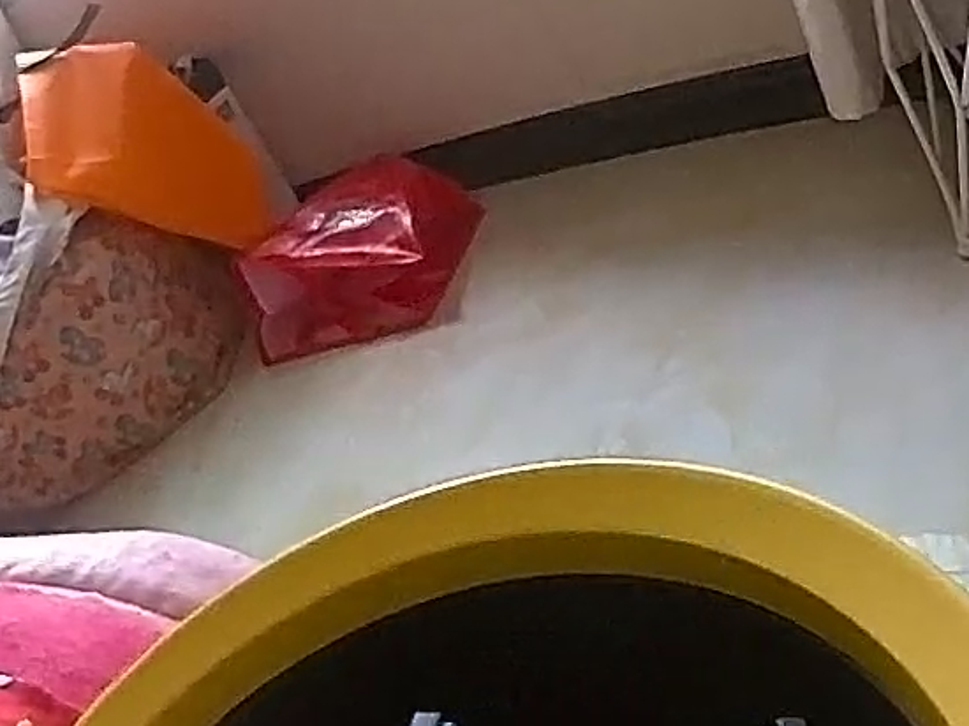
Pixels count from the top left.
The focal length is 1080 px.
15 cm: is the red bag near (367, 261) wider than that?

yes

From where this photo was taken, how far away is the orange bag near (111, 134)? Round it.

~137 cm

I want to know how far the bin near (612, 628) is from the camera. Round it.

~26 cm

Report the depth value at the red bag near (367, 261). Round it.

~145 cm

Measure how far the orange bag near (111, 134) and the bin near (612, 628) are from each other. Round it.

~142 cm

